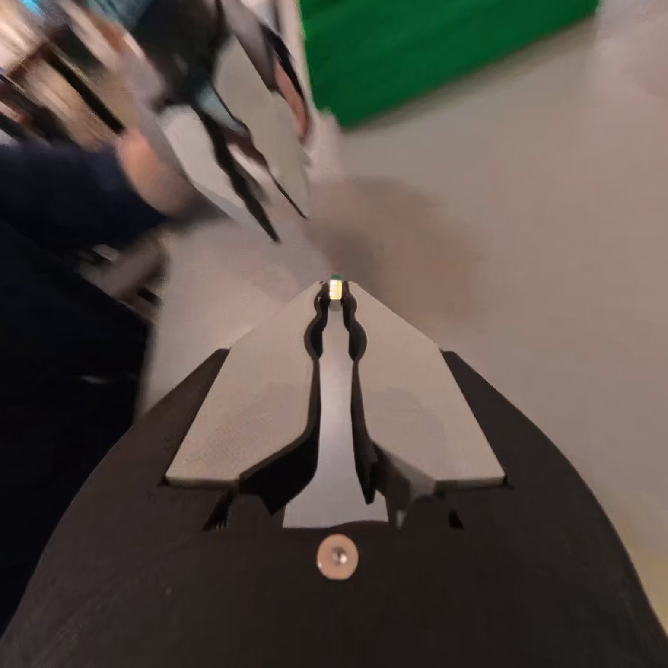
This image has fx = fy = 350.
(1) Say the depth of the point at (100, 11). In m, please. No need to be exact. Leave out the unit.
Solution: 0.18
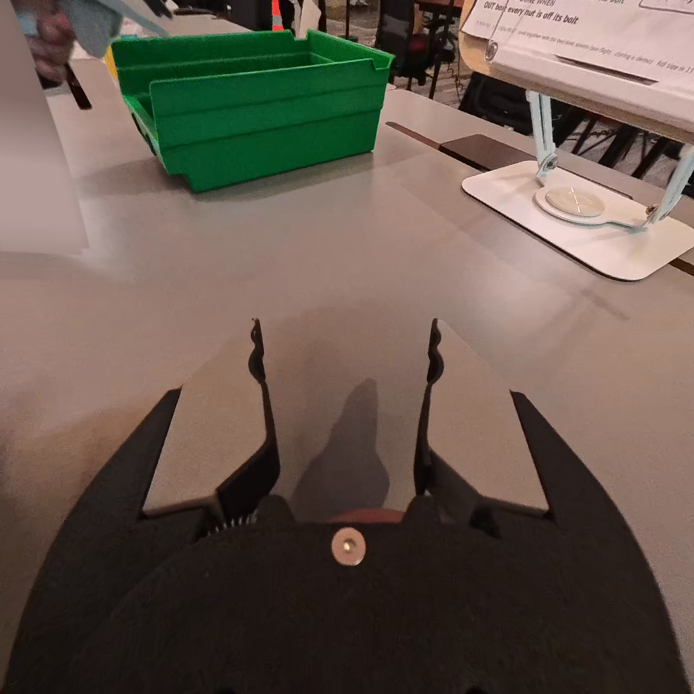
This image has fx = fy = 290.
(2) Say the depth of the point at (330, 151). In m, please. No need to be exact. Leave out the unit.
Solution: 0.40
